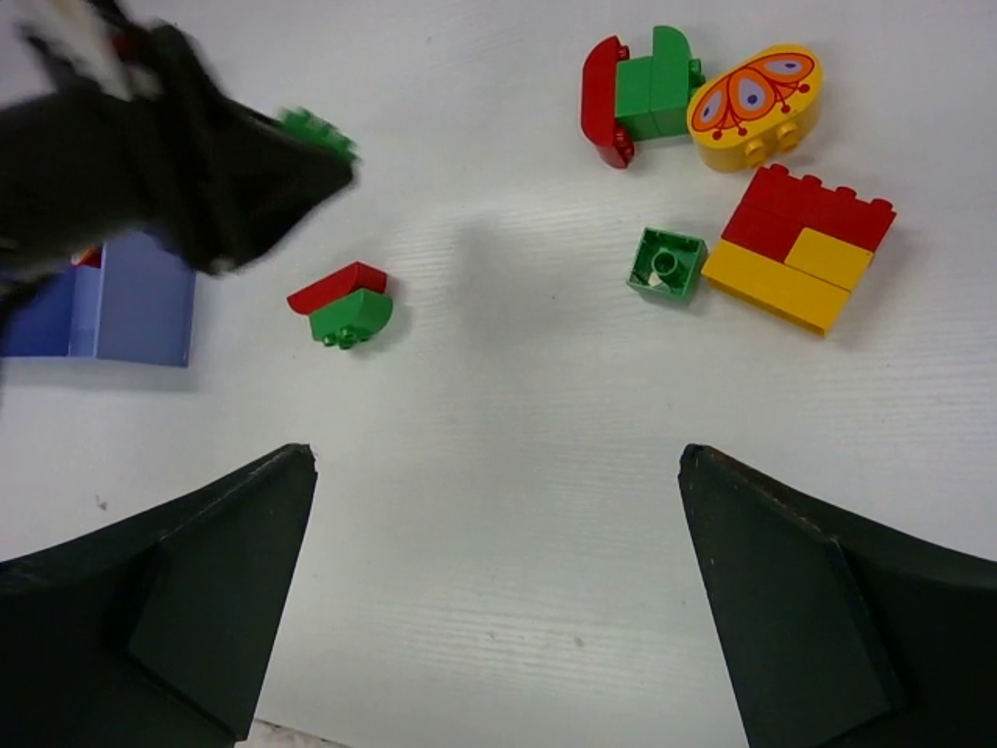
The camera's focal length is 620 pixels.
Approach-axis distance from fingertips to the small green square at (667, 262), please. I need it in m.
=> 0.175
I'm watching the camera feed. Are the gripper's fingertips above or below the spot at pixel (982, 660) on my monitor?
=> above
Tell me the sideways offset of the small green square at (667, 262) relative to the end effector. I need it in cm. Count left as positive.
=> -9.1
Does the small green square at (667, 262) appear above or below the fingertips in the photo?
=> above
